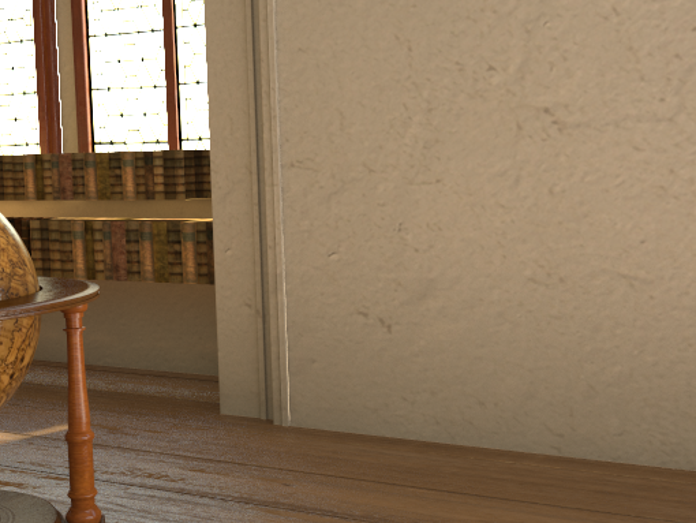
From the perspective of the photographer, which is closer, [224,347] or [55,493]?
[55,493]

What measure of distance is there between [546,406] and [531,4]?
70.9 inches

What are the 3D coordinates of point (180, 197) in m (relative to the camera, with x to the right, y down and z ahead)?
(-0.95, -0.37, 6.96)

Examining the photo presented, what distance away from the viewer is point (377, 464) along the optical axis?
5.41 metres

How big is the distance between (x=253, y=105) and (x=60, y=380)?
255cm

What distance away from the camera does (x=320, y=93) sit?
597cm

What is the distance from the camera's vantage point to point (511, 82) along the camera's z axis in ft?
17.8

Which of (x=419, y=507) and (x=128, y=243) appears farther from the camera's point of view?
(x=128, y=243)

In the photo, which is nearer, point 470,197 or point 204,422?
point 470,197

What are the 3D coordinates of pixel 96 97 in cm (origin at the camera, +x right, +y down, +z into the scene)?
(-166, -108, 810)

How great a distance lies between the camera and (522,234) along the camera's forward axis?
5454 millimetres

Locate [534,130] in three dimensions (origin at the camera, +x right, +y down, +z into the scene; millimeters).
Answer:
(832, -585, 5378)

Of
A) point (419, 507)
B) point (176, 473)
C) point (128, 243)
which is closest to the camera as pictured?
point (419, 507)

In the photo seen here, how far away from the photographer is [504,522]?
177 inches

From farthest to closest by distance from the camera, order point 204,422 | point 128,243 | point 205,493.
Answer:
1. point 128,243
2. point 204,422
3. point 205,493

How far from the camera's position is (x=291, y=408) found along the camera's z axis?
624cm

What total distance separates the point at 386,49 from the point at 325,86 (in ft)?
1.28

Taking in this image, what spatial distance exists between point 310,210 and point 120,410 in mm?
1691

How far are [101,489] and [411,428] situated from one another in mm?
1524

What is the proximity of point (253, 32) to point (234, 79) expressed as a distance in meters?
0.27

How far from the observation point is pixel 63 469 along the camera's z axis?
5537 millimetres

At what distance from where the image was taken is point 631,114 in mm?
5127

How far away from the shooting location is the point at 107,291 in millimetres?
8223
